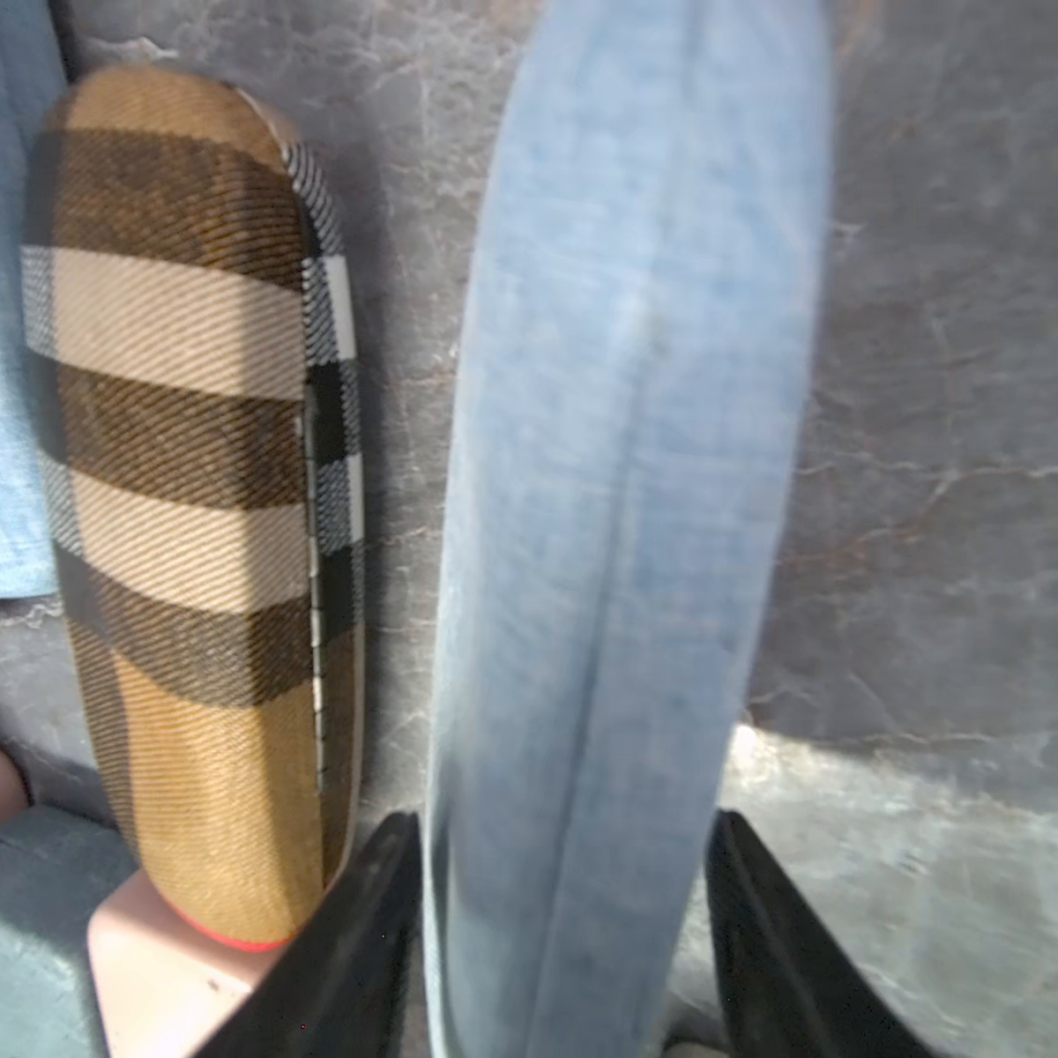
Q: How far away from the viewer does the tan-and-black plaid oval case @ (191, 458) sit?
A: 0.089 m
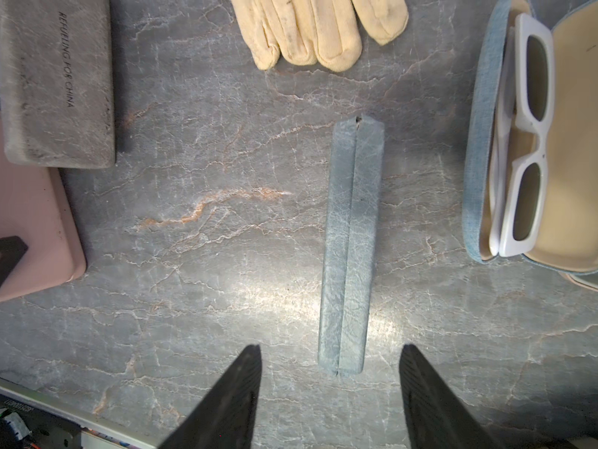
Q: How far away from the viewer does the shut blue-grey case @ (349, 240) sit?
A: 0.162 m
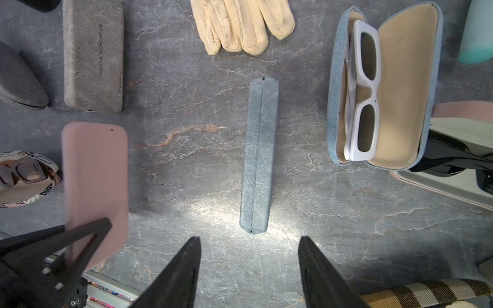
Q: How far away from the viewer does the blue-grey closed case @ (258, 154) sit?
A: 0.189 m
